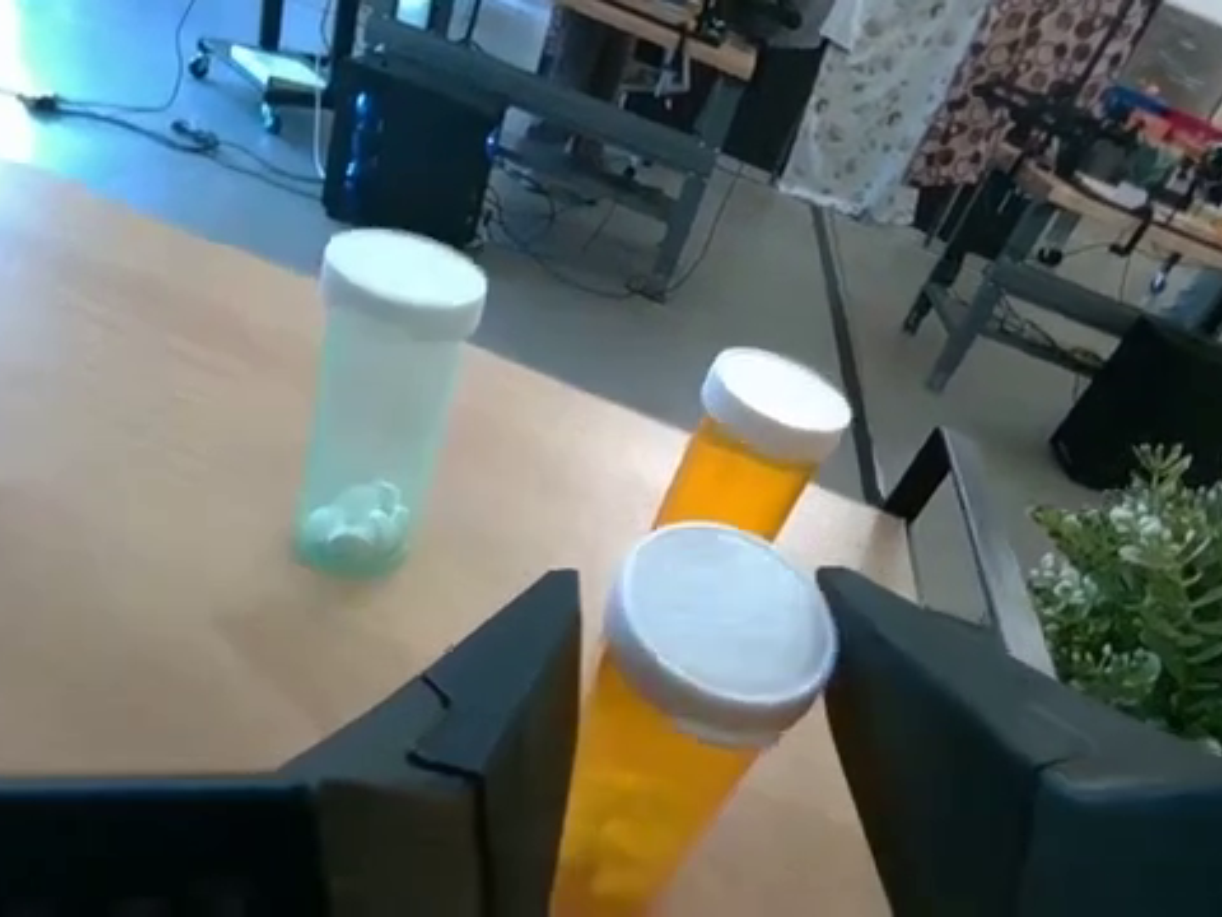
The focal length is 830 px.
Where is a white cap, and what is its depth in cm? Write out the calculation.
Pixel: (721, 632)
Opposite edges: (627, 559), (811, 704)
Span in the image = √((811 - 627)² + (704 - 559)²) = 234 px
Real span ≈ 2.7 cm
Depth = focal length × real span / span in the image = 830 × 2.7 / 234 = 9.6 cm
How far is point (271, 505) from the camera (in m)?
0.17
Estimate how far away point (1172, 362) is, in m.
2.67
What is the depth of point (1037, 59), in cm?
392.7
